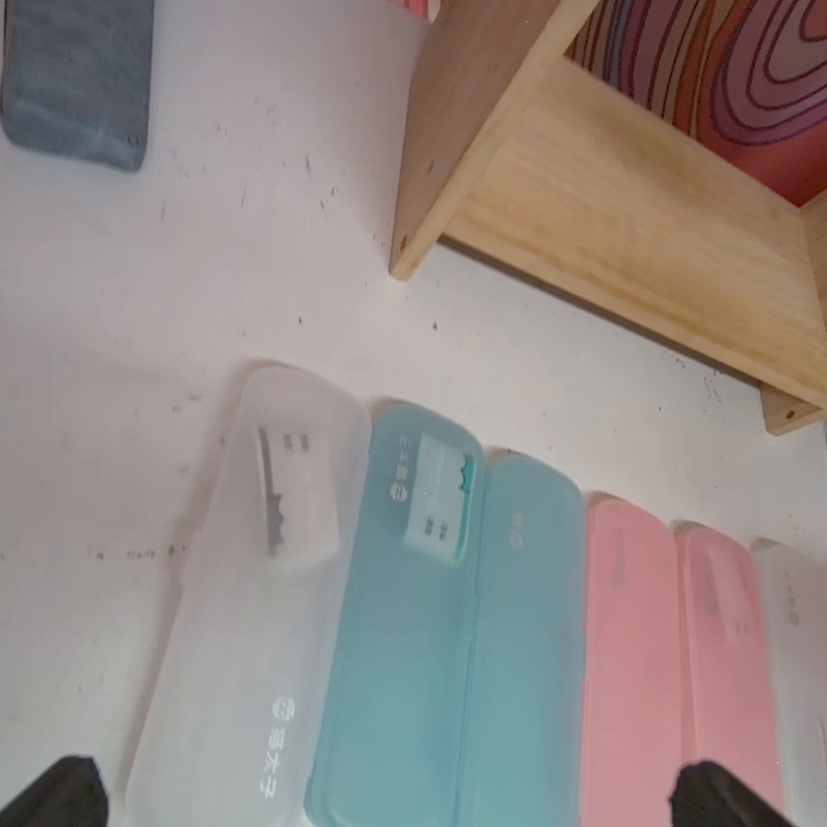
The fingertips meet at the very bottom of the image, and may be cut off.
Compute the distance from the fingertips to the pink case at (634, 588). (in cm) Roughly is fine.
33 centimetres
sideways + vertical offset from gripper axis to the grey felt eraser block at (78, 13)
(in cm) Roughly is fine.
17 centimetres left, then 16 centimetres up
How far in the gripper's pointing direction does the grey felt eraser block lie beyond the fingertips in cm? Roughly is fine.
31 centimetres
